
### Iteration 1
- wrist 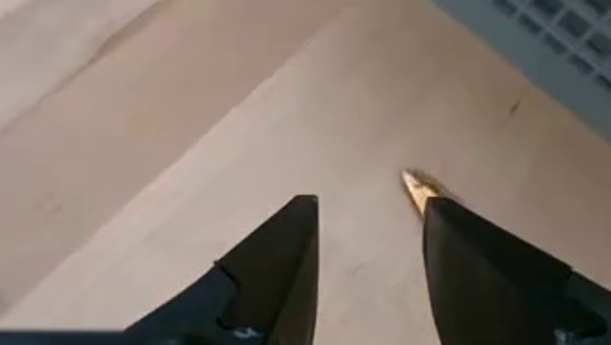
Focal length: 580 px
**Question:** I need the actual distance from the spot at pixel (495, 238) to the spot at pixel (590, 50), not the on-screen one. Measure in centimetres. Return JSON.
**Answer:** {"answer_cm": 14.3}


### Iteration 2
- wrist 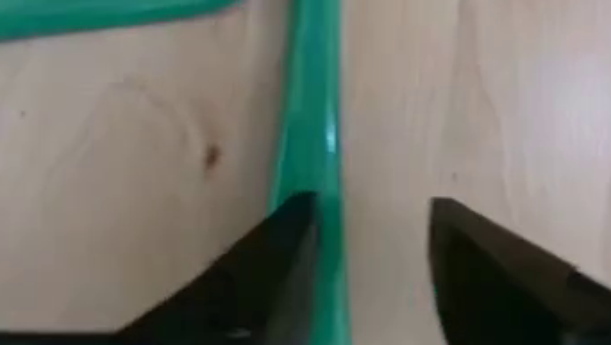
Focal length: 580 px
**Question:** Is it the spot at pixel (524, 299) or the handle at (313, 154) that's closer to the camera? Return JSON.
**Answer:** {"answer": "spot at pixel (524, 299)"}

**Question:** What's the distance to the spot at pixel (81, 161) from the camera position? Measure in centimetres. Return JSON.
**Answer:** {"answer_cm": 9.6}

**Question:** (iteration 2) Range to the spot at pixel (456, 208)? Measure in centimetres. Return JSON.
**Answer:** {"answer_cm": 10.1}


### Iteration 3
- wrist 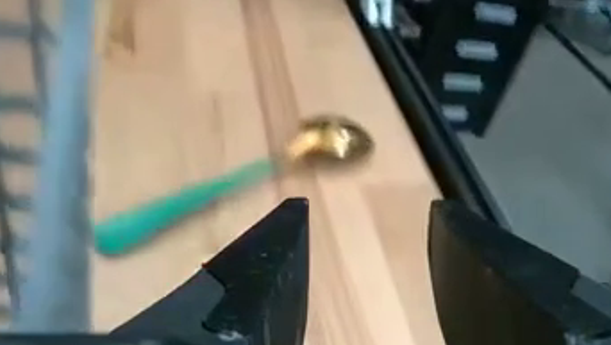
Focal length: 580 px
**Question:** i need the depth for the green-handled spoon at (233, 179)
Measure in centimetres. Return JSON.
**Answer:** {"answer_cm": 28.4}

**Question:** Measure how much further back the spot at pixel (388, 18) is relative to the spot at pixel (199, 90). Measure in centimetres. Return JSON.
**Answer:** {"answer_cm": 11.4}

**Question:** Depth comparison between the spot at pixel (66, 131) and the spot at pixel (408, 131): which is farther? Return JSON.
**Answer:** {"answer": "spot at pixel (408, 131)"}

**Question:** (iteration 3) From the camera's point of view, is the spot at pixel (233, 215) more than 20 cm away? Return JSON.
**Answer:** {"answer": true}

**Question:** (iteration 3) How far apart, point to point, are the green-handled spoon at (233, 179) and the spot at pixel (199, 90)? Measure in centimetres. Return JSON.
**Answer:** {"answer_cm": 8.2}

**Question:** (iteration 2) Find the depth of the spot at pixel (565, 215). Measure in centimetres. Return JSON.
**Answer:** {"answer_cm": 13.0}

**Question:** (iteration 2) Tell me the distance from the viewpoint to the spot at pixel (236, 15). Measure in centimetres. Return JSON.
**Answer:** {"answer_cm": 10.1}

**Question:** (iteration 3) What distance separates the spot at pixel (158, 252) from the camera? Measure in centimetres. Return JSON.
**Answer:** {"answer_cm": 24.6}

